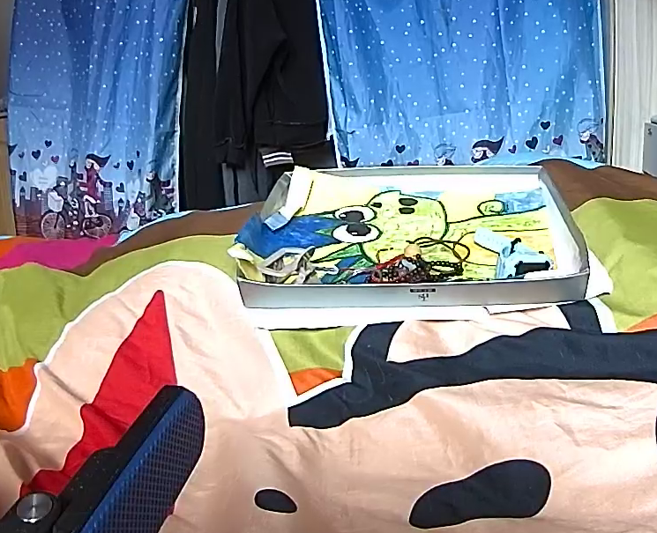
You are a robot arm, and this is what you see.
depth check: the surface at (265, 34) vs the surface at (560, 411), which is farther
the surface at (265, 34)
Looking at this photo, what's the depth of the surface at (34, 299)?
0.610 m
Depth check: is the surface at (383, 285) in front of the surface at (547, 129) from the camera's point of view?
yep
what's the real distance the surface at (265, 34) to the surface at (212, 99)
0.208 m
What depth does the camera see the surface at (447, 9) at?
1.141 m
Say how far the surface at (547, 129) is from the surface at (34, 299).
1.070 m
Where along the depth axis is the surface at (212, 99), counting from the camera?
1.298 m
